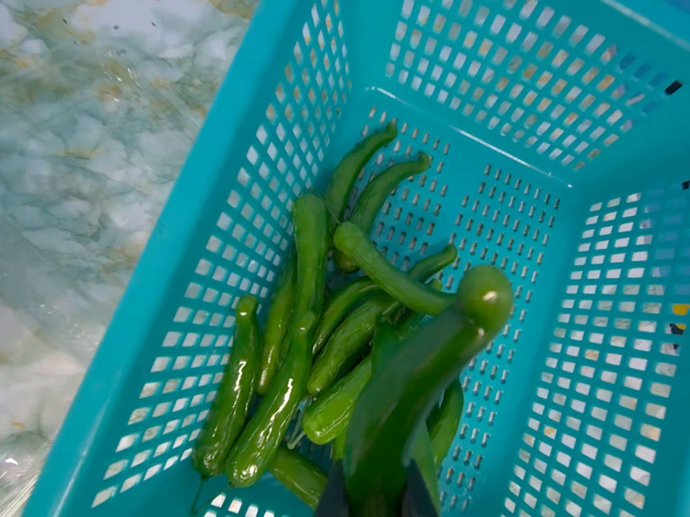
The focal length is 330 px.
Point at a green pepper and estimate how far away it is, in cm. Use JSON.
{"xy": [230, 406], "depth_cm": 18.7}
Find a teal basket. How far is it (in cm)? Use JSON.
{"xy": [596, 128], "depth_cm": 22.9}
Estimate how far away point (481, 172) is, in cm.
26.4
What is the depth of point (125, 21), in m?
0.233
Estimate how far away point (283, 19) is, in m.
0.146
